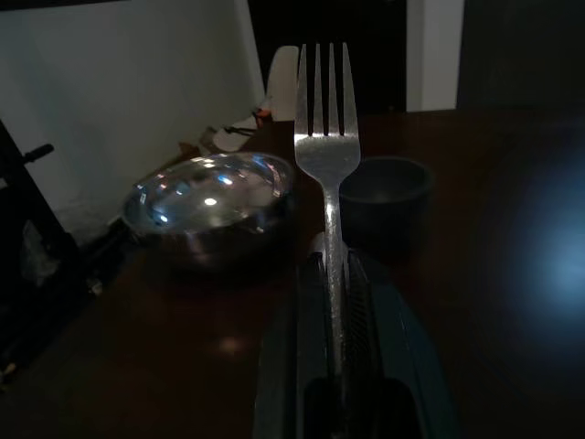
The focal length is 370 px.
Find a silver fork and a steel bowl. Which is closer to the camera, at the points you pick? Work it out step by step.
Silver fork: at (327, 155), depth ~ 12.8 cm
Steel bowl: at (212, 210), depth ~ 39.3 cm
Comparison: 12.8 < 39.3
Closer to the camera: silver fork
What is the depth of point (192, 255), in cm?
30.5
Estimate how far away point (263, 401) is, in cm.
6.5
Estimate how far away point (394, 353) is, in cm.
7.0
